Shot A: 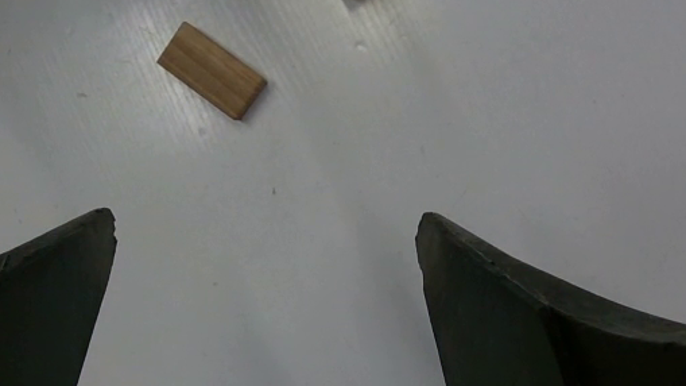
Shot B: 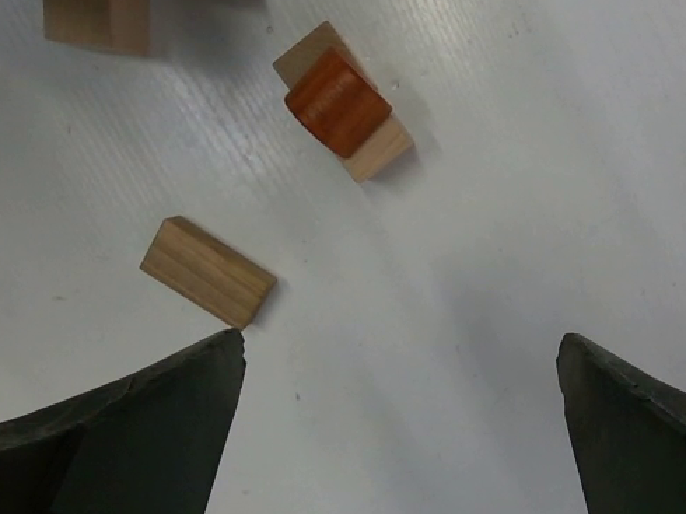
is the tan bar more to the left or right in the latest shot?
Left

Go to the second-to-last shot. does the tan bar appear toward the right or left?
Left

